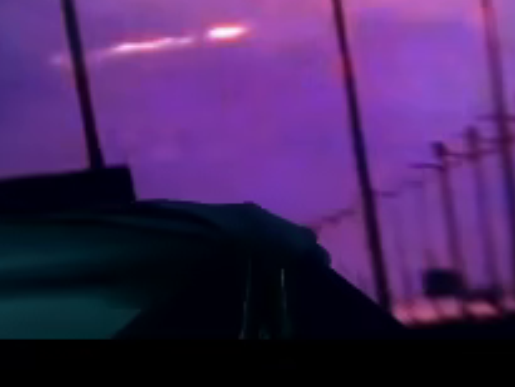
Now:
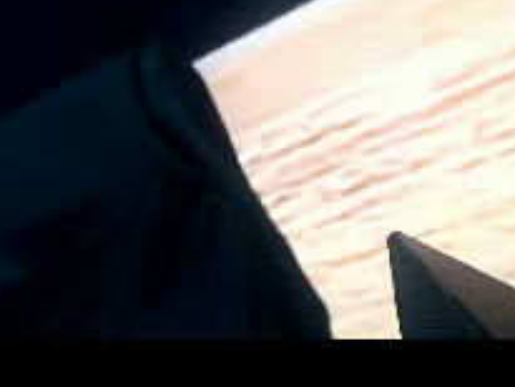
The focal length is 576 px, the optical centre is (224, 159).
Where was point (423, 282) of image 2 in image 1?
on the gripper
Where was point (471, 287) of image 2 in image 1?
on the gripper
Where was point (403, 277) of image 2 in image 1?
on the gripper
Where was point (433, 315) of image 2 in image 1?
on the gripper
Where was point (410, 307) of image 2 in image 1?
on the gripper
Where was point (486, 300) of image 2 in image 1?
on the gripper
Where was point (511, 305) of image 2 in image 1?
on the gripper
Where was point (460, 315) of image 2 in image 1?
on the gripper
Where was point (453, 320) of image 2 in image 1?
on the gripper
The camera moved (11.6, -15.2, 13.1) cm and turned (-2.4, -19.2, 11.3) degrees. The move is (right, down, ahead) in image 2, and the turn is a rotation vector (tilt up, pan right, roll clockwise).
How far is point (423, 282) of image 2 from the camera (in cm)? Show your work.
Match in image 1: it moves with the camera, so can't triangulate
Estimated depth ≈ 13.8 cm
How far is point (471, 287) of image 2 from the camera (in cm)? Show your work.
Match in image 1: it moves with the camera, so can't triangulate
Estimated depth ≈ 12.2 cm
